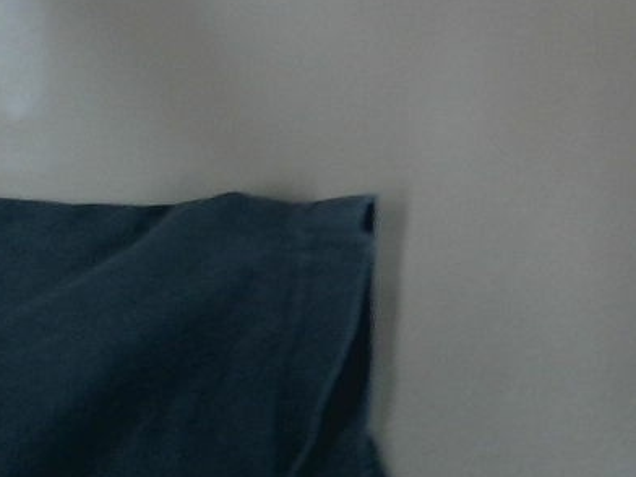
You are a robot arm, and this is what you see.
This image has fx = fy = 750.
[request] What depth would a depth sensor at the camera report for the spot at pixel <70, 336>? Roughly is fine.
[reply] 0.24 metres
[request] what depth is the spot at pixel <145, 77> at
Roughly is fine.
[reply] 0.27 metres
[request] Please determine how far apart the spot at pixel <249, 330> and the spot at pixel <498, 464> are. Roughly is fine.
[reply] 0.09 metres
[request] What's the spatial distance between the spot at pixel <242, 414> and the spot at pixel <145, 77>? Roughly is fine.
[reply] 0.12 metres
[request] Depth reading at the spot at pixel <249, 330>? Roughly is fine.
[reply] 0.25 metres
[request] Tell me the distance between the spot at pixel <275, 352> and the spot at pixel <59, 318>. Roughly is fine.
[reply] 0.07 metres
